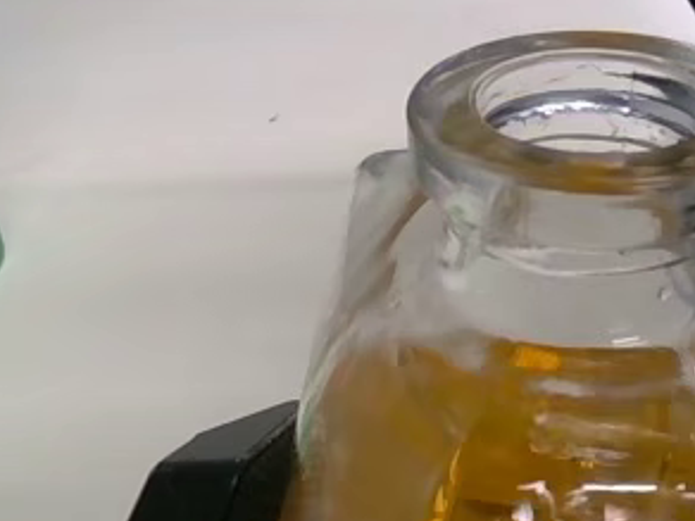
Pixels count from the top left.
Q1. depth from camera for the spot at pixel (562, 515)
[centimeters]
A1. 7.4 cm

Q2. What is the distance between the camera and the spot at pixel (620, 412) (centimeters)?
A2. 7.8 cm

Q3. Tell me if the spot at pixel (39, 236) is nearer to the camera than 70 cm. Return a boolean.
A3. True

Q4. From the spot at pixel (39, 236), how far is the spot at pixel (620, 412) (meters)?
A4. 0.307 m

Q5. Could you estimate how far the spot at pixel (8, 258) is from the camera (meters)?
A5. 0.345 m

